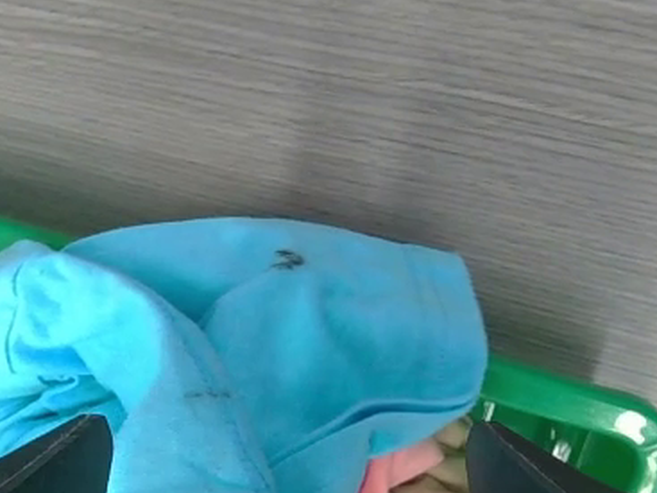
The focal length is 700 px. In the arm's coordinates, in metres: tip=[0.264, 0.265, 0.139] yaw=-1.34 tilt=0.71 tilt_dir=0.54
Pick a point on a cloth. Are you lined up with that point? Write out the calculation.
Cloth: at (255, 355)
Going straight down, the gripper lands at: (328, 385)
Gap right in the image ≈ -0.021 m
Gap up in the image ≈ 0.007 m
Image right, in the arm's axes = (cos(yaw), sin(yaw)) = (cos(-1.34), sin(-1.34)) = (0.229, -0.973)
Image up, in the arm's axes = (-sin(yaw), cos(yaw)) = (0.973, 0.229)
Move = gap right · image right + gap up · image up = -0.021 · (0.229, -0.973) + 0.007 · (0.973, 0.229) = (0.002, 0.022) m
Goal = tip + move = (0.264, 0.265) + (0.002, 0.022) = (0.266, 0.287) m
Distance to move = √(0.002² + 0.022²) = 0.022 m
Lined up (within 0.02 m)? 0.022 ≥ 0.02, so no
